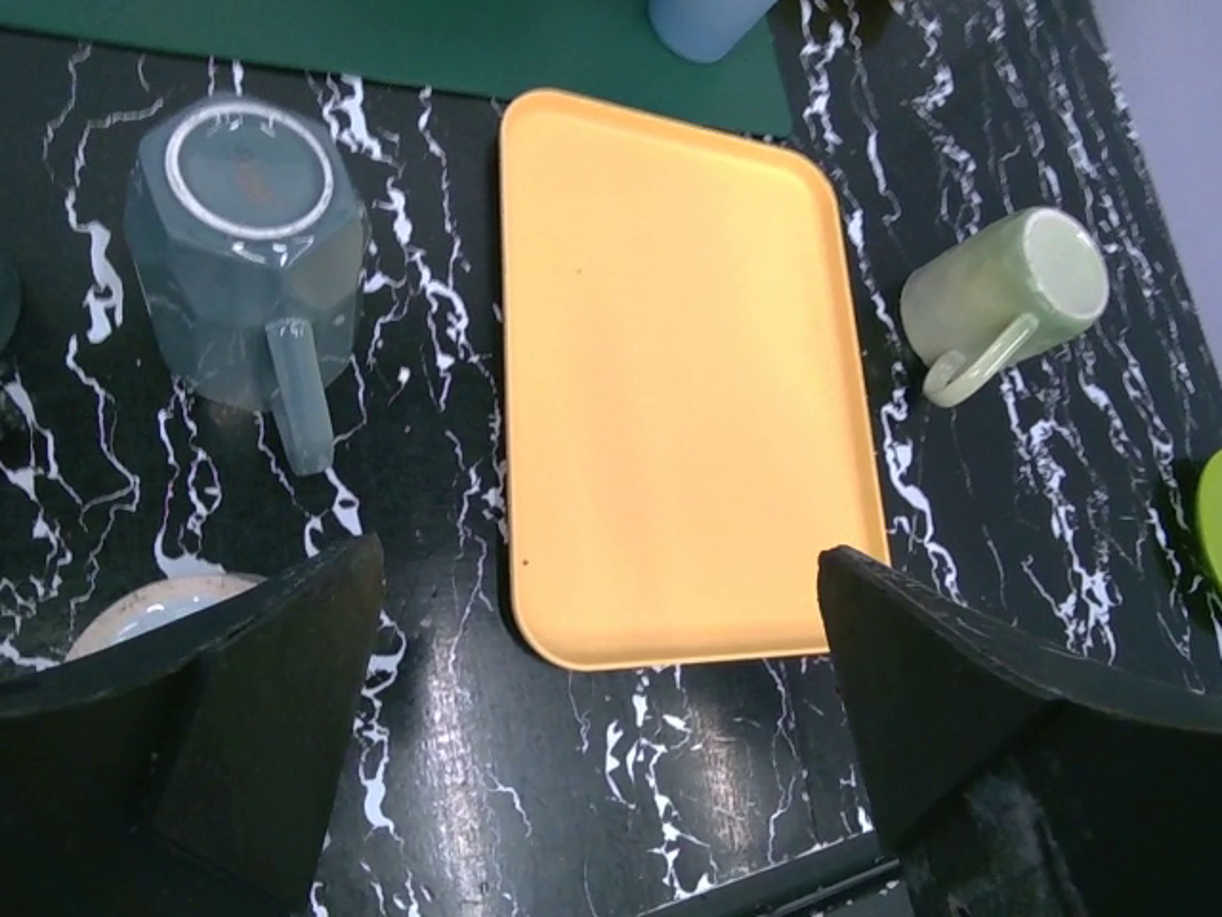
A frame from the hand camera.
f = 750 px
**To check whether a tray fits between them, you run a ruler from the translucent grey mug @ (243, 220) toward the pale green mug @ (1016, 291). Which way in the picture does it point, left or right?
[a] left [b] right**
b

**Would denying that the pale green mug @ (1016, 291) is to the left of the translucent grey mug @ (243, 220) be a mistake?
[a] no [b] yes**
a

